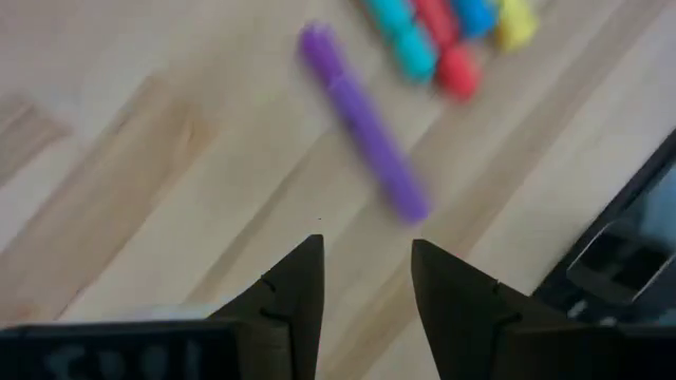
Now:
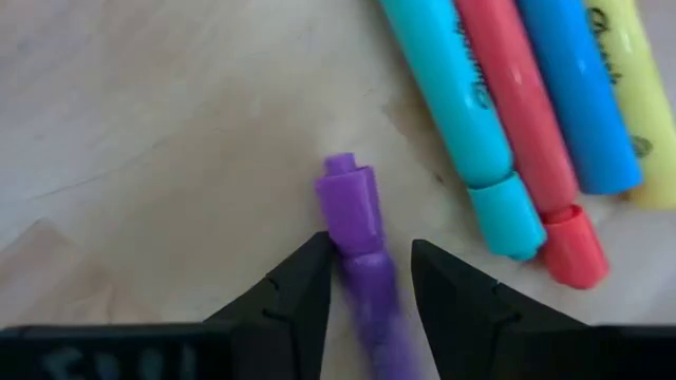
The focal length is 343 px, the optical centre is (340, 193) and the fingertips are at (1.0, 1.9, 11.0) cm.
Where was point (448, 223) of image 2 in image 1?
[379, 69]
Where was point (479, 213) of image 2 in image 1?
[395, 53]
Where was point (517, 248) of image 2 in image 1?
[418, 70]
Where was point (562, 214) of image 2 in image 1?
[450, 47]
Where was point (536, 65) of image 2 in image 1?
out of view
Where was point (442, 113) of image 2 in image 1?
out of view
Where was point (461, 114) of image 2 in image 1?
out of view
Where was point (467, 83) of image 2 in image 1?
out of view
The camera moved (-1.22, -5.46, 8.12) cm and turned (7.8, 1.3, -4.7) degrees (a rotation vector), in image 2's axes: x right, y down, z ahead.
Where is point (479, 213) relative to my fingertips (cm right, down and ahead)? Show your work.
Same point in image 1: (395, 53)
Lens distortion: small
Corrected for the turn = (395, 53) rotated by (-7.8, -1.3, 4.7) degrees = (394, 110)
Shift in y = 110 - 213 = -103 px
Pixels from centre = 110 - 193 = -83 px
Depth = (focal length * move down - pixels from centre * move ahead) / shift = (343 * (-5.46) - (-83) * 8.12) / (-103) = (-1872.78 - (-673.96)) / (-103) = -1198.82 / (-103) = 11.6 cm
Right of the camera = (x - centre x) * depth / focal length = (479 - 340) * 11.6 / 343 = 4.7 cm
Down from the camera = (y - centre y) * depth / focal length = (213 - 193) * 11.6 / 343 = 0.7 cm
From the fingertips = (right, down, depth) - fingertips = (4.7, 0.7, 11.6) - (1.0, 1.9, 11.0) = (3.7, -1.2, 0.6) cm
Between the fingers? maybe
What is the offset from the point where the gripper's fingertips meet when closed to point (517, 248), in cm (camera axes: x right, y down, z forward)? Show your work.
Same point in image 1: (418, 70)
Lens distortion: small
Corrected for the turn = (418, 70) rotated by (-7.8, -1.3, 4.7) degrees = (415, 127)
Shift in y = 127 - 248 = -121 px
Pixels from centre = 127 - 193 = -66 px
Depth = (focal length * move down - pixels from centre * move ahead) / shift = (343 * (-5.46) - (-66) * 8.12) / (-121) = (-1872.78 - (-535.92)) / (-121) = -1336.86 / (-121) = 11.0 cm
Right of the camera = (x - centre x) * depth / focal length = (517 - 340) * 11.0 / 343 = 5.7 cm
Down from the camera = (y - centre y) * depth / focal length = (248 - 193) * 11.0 / 343 = 1.8 cm
From the fingertips = (right, down, depth) - fingertips = (5.7, 1.8, 11.0) - (1.0, 1.9, 11.0) = (4.7, -0.1, 0.0) cm
Between the fingers? maybe
